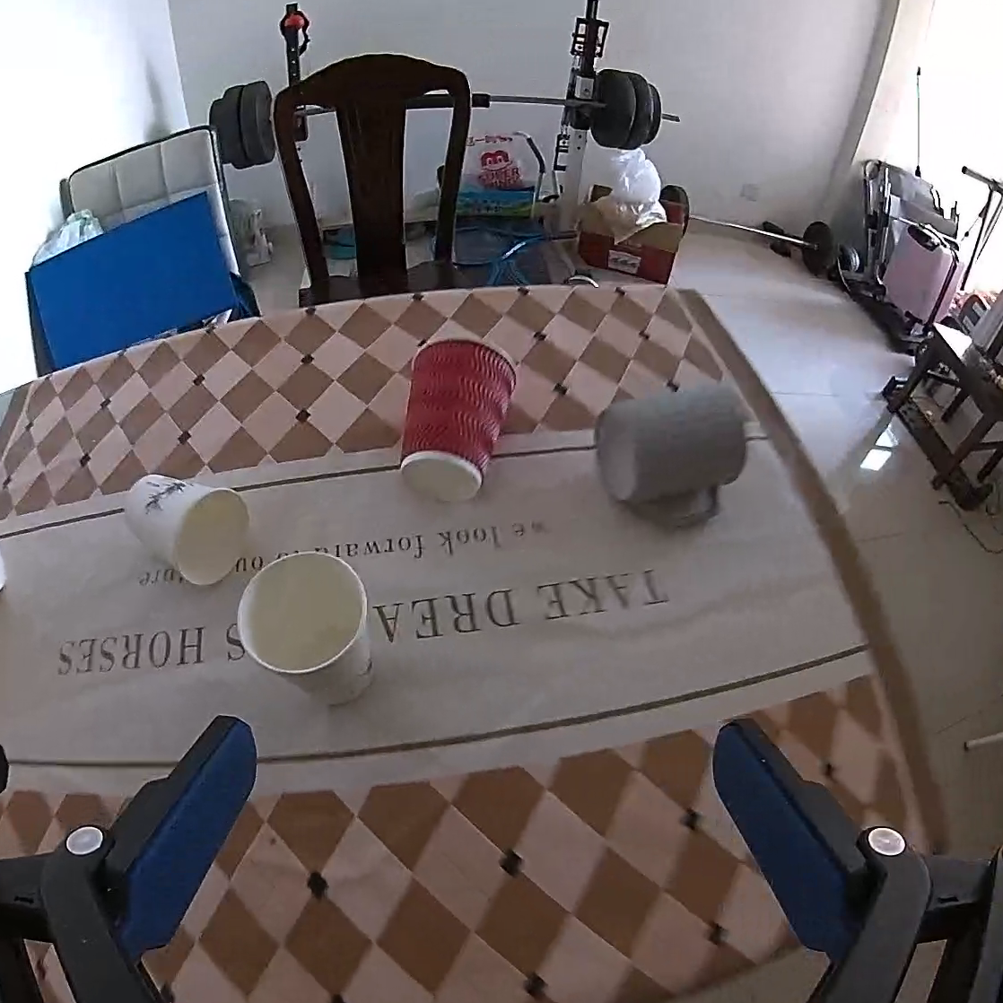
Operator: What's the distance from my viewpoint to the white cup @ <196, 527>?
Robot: roughly 36.1 cm
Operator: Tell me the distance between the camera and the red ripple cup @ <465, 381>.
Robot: roughly 41.5 cm
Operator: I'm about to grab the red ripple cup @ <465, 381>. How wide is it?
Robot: roughly 7.6 cm
